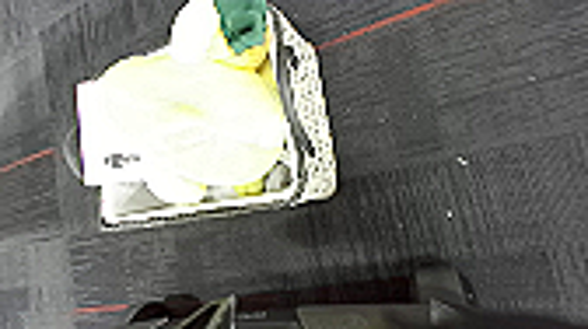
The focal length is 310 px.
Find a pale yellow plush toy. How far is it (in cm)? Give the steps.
Position in the image: (190, 96)
Edge pixels: (111, 116), (273, 89)
Size in pixels = sqrt((273 - 111)^2 + (116 - 89)^2) = 164 px
Actual size ≈ 20.4 cm
Distance = focal length * actual size / size in pixels = 310 * 20.4 / 164 = 38.6 cm
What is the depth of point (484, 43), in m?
0.468
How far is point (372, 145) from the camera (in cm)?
53.0
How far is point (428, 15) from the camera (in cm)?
49.9
